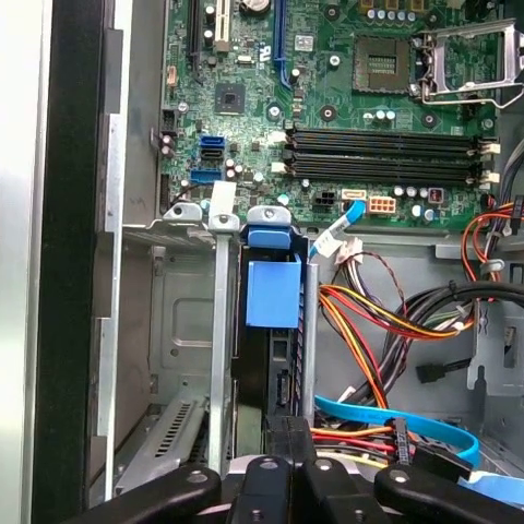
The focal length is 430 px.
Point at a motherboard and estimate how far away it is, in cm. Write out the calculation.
Position in the image: (292, 103)
Opposite edges: (162, 112), (495, 115)
Size in the image = sqrt((495 - 162)^2 + (115 - 112)^2) = 333 px
Actual size ≈ 24.3 cm
Depth = focal length * actual size / size in the image = 430 * 24.3 / 333 = 31.4 cm
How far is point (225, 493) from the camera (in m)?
0.11
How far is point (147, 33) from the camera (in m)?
0.28
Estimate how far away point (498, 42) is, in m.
0.31
